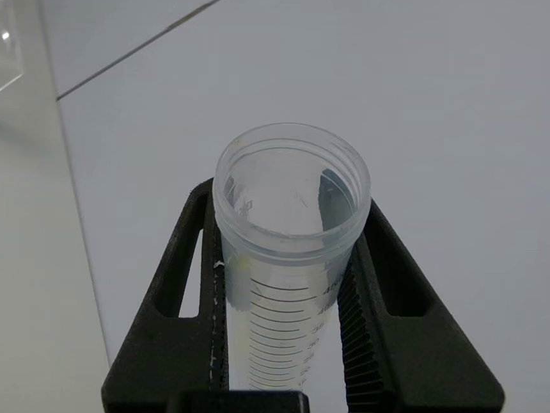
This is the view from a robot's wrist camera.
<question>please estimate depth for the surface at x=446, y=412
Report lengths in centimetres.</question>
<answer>~9.0 cm.</answer>
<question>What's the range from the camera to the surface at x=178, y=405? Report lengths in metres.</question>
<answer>~0.083 m.</answer>
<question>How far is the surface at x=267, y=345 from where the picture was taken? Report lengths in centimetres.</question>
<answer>~16.0 cm.</answer>
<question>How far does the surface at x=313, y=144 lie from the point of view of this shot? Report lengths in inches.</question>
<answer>~6.1 in.</answer>
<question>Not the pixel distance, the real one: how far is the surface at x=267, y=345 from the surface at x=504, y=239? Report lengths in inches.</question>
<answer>~7.3 in.</answer>
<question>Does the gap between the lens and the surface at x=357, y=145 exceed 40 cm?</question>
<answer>No.</answer>
